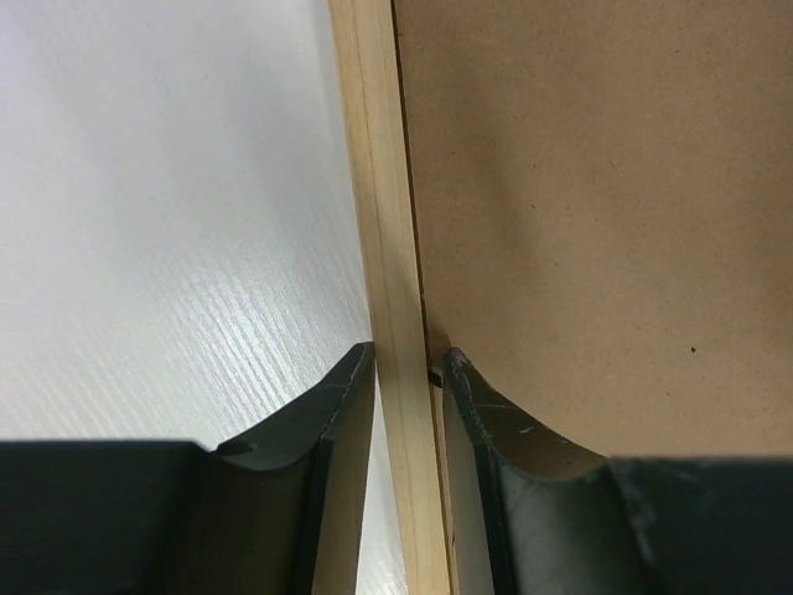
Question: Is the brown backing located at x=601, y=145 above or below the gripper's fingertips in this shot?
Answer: above

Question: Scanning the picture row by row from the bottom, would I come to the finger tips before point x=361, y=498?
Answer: no

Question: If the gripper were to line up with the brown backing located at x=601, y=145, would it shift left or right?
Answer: right

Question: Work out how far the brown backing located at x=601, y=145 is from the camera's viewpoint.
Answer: ~13.2 centimeters

